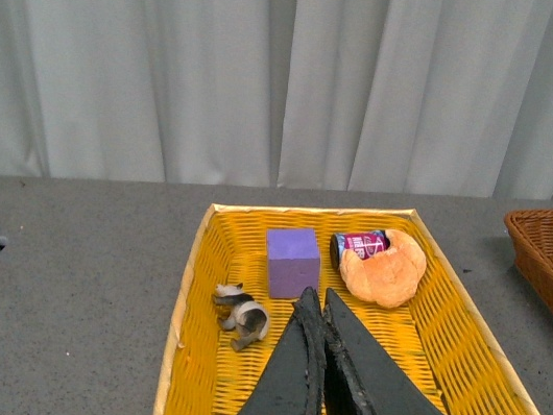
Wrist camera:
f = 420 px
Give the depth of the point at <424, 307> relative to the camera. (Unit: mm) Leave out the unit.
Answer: 454
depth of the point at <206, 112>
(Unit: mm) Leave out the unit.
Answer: 669
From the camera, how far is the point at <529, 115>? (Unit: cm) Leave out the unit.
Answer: 68.4
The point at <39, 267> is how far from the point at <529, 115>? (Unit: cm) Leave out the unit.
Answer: 76.8
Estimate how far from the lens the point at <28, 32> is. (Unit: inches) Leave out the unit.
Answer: 23.9
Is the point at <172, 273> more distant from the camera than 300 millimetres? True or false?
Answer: true
